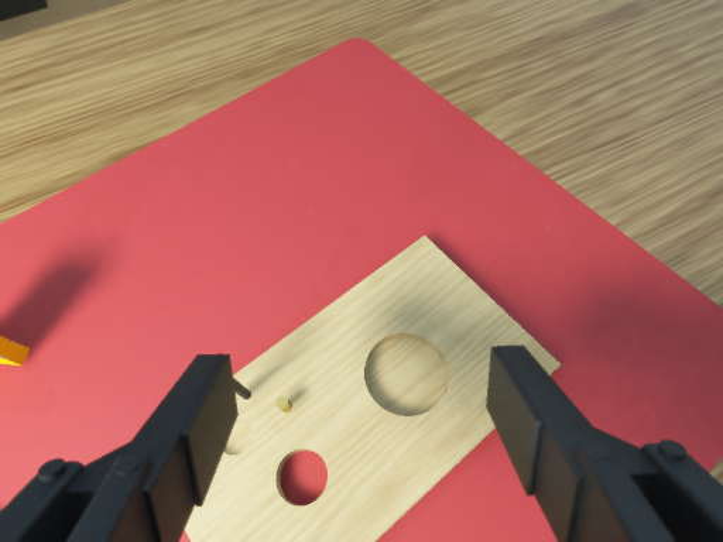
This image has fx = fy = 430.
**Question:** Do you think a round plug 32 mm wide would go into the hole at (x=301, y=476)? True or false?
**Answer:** False.

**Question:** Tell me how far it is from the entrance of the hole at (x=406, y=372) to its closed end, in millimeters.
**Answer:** 8 mm.

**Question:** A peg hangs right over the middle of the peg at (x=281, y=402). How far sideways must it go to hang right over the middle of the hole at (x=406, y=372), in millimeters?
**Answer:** 59 mm.

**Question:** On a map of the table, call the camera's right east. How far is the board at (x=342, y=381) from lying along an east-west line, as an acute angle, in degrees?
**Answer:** 39 deg.

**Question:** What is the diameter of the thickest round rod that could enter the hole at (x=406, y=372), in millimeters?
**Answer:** 41 mm.

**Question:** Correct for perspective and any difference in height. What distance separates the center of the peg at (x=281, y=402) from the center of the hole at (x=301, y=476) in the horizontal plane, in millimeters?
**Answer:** 31 mm.

